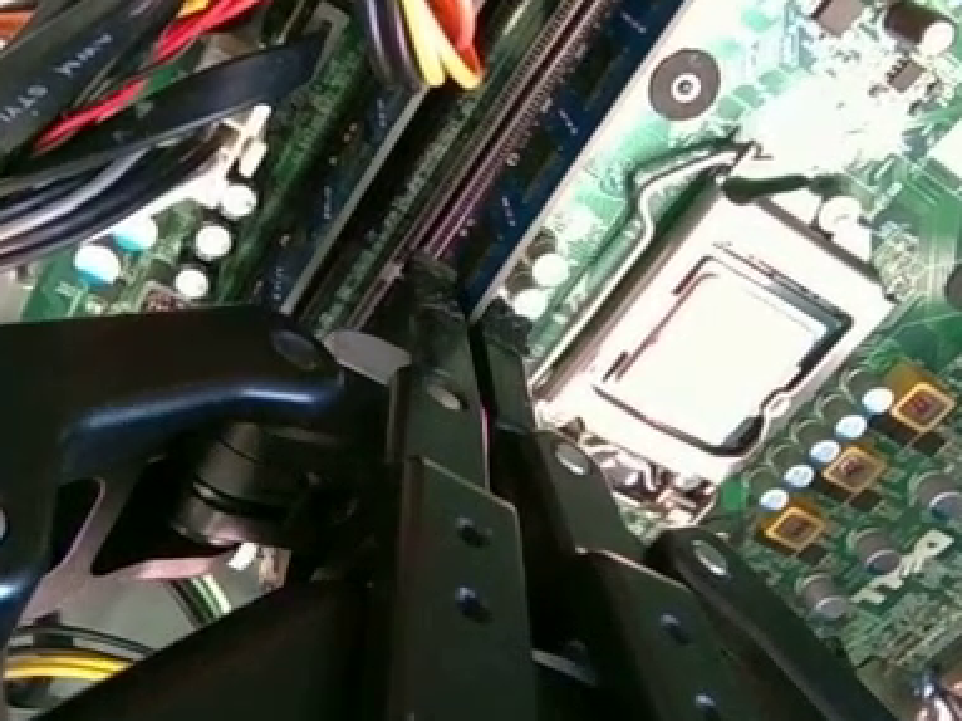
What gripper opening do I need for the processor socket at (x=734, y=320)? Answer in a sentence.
It's about 5.4 cm across.
